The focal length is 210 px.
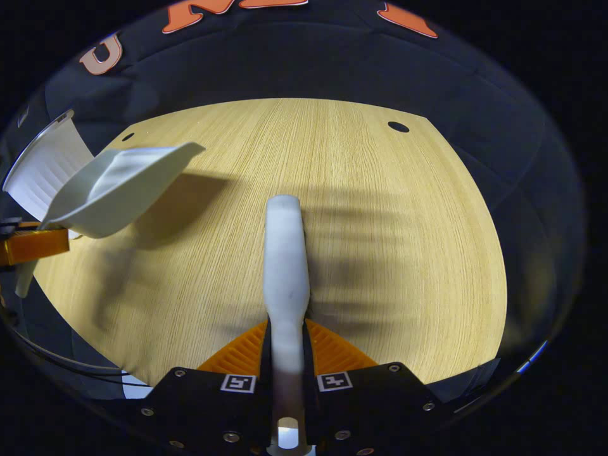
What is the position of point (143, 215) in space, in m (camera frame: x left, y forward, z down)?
(0.195, 0.192, -0.019)

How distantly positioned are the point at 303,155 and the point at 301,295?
19.8 cm

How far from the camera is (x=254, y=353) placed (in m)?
0.086

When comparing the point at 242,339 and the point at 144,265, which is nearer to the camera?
the point at 242,339

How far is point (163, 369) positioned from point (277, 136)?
354mm

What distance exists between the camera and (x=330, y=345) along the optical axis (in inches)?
3.79

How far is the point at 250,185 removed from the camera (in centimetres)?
21.7

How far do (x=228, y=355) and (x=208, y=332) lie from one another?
68mm

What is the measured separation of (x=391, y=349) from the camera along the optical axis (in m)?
0.130

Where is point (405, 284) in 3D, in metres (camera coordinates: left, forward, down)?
(-0.094, 0.161, 0.056)

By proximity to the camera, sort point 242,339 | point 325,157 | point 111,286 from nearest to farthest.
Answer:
point 242,339 < point 111,286 < point 325,157

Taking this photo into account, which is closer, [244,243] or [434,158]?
[244,243]

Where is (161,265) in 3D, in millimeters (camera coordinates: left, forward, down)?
(139, 161, 41)

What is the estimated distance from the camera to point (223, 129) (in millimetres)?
289

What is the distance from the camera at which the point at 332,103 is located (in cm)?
35.2

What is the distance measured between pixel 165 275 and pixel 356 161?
10.36 inches

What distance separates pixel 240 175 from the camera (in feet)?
0.740

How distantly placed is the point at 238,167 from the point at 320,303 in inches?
7.81

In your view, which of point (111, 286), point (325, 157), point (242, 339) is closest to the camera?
point (242, 339)

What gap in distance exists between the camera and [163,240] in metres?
0.176

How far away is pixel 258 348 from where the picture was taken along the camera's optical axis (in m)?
0.092

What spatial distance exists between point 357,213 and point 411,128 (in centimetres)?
28.7

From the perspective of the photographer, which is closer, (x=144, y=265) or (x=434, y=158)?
(x=144, y=265)
